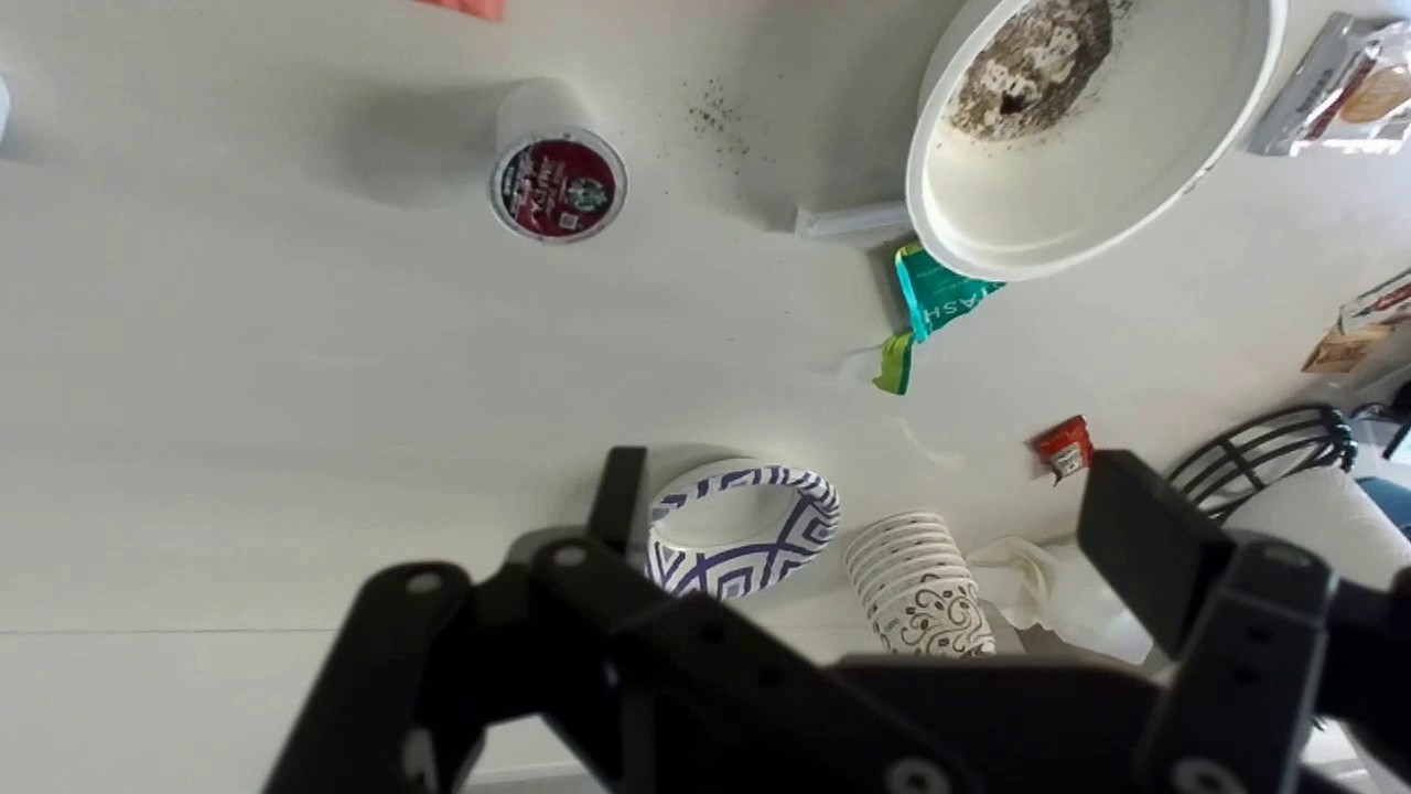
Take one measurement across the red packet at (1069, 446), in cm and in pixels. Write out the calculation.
True size ≈ 3.9 cm
Edge pixels: (1041, 462), (1090, 435)
Size in the image = sqrt((1090 - 1041)^2 + (462 - 435)^2) = 56 px
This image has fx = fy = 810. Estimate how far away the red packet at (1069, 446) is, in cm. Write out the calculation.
Distance from the camera = focal length * true size / size in the image = 810 * 3.9 / 56 = 56.4 cm
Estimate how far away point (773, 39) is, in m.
0.32
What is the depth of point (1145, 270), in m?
0.48
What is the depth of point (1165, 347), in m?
0.54
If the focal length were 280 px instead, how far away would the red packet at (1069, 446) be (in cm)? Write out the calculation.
Distance from the camera = focal length * true size / size in the image = 280 * 3.9 / 56 = 19.5 cm
